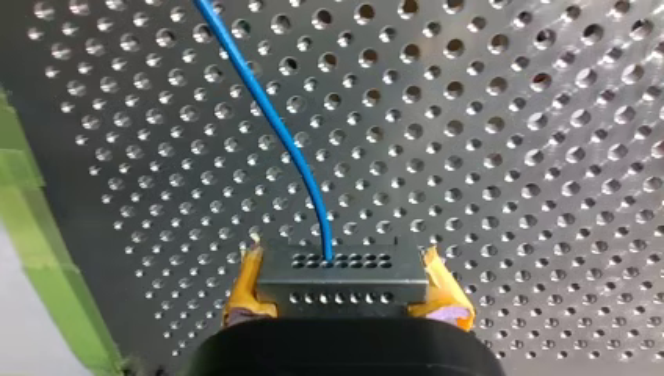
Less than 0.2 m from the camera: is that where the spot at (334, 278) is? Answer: yes
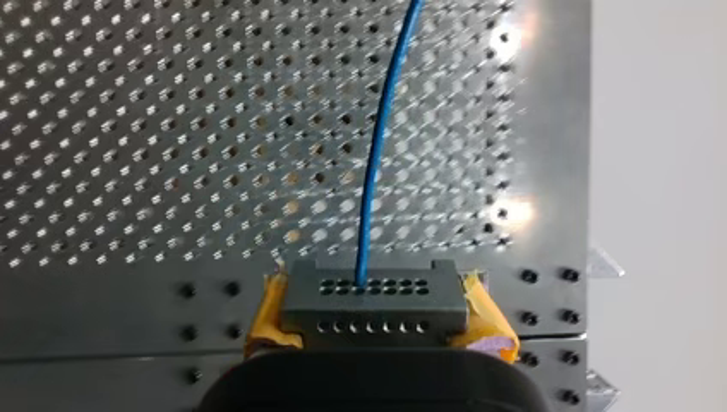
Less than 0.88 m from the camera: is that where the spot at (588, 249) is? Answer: yes
